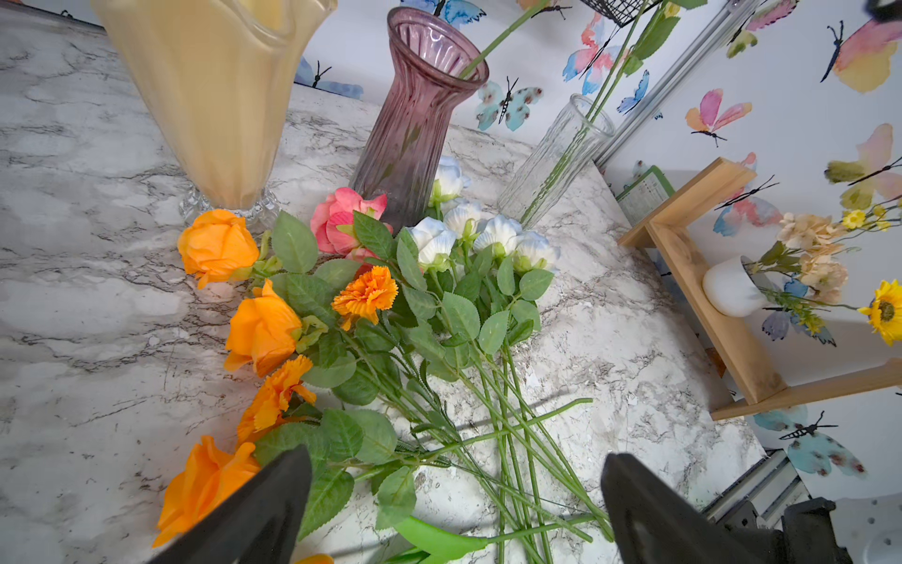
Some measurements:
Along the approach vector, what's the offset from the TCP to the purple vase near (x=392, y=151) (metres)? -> 0.295 metres.
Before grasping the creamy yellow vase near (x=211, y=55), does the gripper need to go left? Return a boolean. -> True
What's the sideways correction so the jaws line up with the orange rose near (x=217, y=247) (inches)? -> Close to 8.3 inches to the left.
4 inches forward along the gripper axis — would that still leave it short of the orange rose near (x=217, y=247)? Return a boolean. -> True
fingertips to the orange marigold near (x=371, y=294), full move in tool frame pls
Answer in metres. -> The hand-frame displacement from the fingertips to the orange marigold near (x=371, y=294) is 0.075 metres to the left, 0.045 metres down and 0.187 metres forward.
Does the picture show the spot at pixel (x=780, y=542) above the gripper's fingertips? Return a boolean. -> False.
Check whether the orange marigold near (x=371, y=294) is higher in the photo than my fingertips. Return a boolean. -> True.
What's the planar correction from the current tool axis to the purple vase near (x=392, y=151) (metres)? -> To line the gripper up with the purple vase near (x=392, y=151) in its own frame, it should move 0.065 metres to the left and 0.057 metres up.
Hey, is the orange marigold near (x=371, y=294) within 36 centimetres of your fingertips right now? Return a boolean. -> True
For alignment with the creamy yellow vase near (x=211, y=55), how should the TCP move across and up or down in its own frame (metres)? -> Move 0.143 metres to the left and 0.118 metres up.
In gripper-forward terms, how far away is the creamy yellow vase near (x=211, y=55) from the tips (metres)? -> 0.160 metres from the fingertips.
